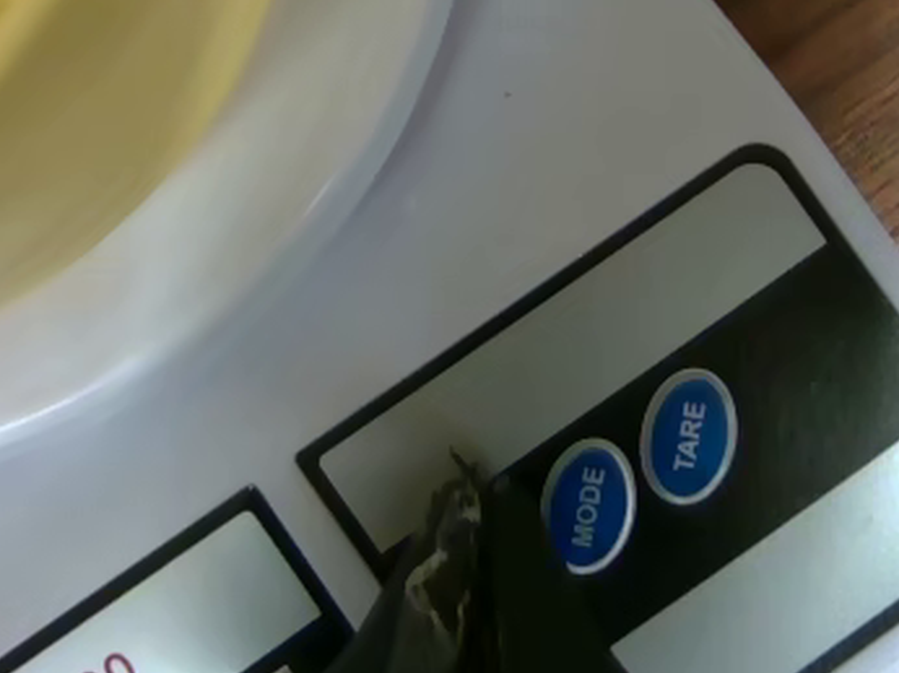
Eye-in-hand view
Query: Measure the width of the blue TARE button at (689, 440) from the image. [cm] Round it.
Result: 1cm
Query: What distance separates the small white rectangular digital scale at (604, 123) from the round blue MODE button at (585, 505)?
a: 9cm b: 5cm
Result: b
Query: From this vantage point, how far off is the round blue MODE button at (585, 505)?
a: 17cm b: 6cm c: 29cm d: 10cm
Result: d
